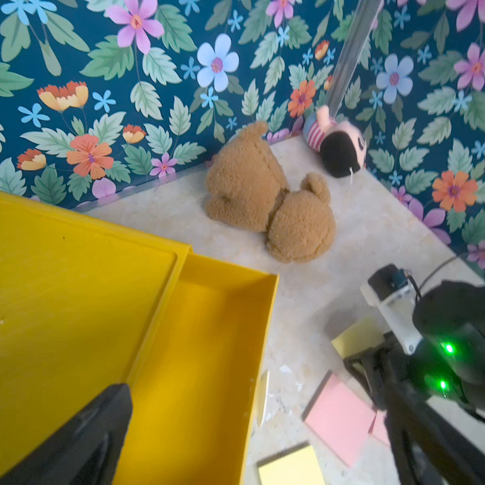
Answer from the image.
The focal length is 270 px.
[INFO] the brown teddy bear @ (254, 203) sideways distance from gripper: Left 0.012 m
[INFO] the pink sticky note @ (340, 418) alignment move from the gripper's centerline: Right 0.113 m and down 0.293 m
[INFO] forward gap from fingertips along the tool axis to the brown teddy bear @ (254, 203): 0.364 m
